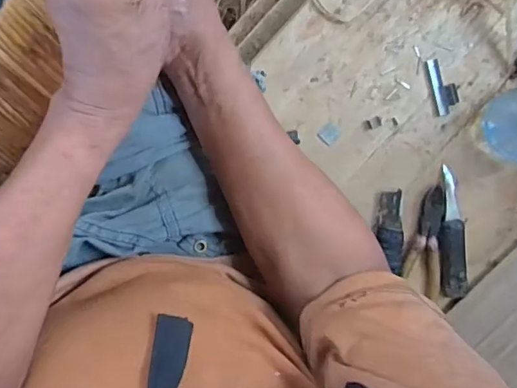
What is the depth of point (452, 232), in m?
0.54
